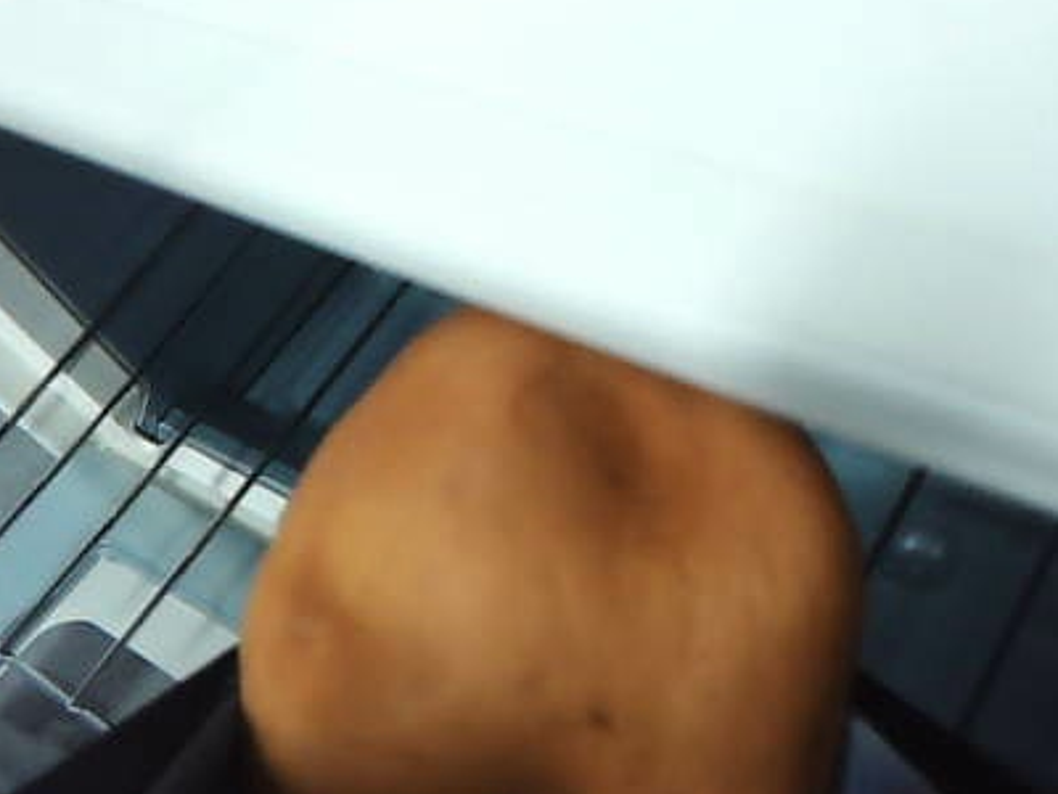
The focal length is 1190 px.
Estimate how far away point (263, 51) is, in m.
0.11
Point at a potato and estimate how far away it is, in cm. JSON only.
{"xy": [551, 689], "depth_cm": 9.6}
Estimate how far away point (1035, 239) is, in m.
0.07
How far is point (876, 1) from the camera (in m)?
0.09
